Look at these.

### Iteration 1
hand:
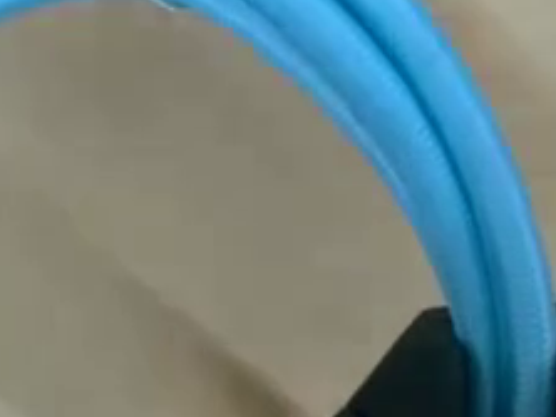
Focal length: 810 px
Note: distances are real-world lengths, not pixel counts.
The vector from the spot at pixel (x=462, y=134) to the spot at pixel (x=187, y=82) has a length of 10.7 cm.
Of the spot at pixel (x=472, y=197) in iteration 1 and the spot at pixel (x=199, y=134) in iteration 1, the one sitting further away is the spot at pixel (x=199, y=134) in iteration 1.

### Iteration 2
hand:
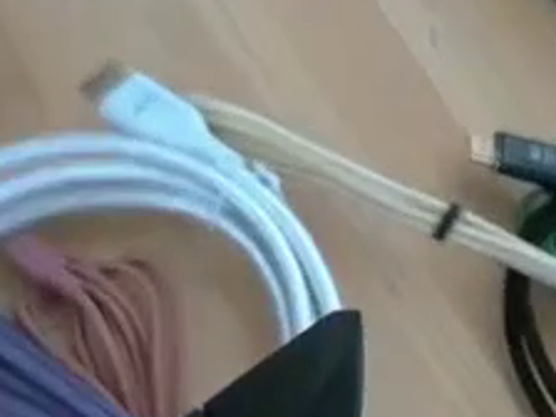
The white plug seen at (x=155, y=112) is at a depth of 25.0 cm.

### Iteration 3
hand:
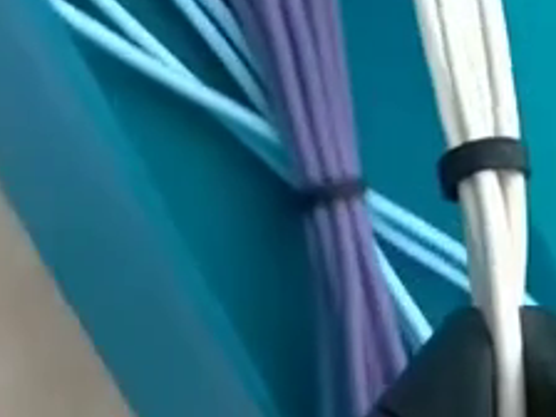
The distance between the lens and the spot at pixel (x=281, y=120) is 16.8 cm.
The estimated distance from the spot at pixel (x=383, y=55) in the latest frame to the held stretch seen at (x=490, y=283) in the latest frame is 10.8 cm.

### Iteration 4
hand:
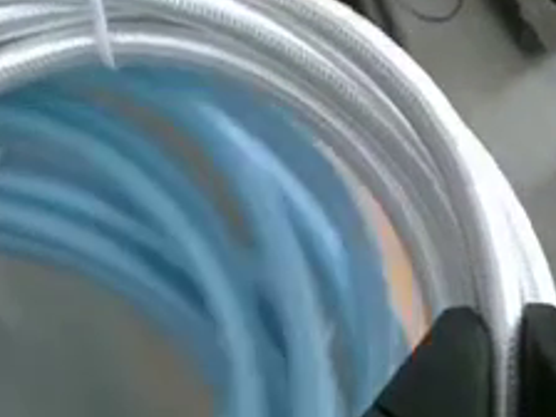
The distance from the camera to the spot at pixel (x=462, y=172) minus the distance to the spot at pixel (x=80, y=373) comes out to -8.5 cm.
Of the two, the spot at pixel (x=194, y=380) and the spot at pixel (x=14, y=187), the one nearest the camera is the spot at pixel (x=14, y=187).
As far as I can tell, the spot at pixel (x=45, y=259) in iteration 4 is 14.6 cm from the camera.

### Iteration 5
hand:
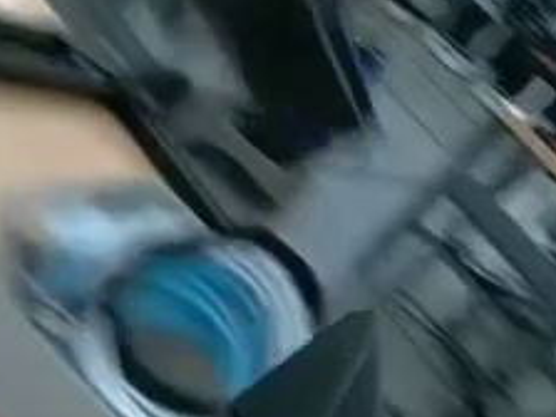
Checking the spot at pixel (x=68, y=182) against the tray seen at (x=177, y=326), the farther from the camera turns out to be the spot at pixel (x=68, y=182).
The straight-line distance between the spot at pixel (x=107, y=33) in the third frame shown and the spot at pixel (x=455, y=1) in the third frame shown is 7.9 cm.
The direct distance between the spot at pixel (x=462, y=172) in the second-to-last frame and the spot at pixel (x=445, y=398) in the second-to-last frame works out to 4.2 cm.
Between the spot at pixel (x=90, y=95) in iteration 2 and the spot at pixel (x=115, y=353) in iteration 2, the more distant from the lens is the spot at pixel (x=90, y=95) in iteration 2.
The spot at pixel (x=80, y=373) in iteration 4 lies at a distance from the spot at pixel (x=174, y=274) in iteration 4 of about 5.8 cm.
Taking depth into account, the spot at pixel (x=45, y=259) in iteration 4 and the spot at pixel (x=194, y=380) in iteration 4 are 7.3 cm apart.
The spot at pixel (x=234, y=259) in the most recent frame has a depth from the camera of 47.5 cm.
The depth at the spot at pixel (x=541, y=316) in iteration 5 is 278.2 cm.
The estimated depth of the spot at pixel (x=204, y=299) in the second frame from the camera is 24.8 cm.
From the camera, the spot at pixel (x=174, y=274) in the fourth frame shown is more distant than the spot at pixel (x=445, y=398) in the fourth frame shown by 7.5 cm.
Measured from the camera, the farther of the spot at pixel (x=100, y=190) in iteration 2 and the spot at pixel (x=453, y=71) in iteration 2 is the spot at pixel (x=453, y=71) in iteration 2.
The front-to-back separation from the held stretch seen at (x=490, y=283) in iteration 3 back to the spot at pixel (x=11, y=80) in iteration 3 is 2.3 cm.
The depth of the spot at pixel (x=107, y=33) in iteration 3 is 16.2 cm.
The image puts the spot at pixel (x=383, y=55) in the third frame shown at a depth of 19.4 cm.
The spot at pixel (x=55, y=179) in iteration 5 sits 58.4 cm from the camera.
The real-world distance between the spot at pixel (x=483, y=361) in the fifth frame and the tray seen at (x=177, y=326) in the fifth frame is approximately 262.0 cm.
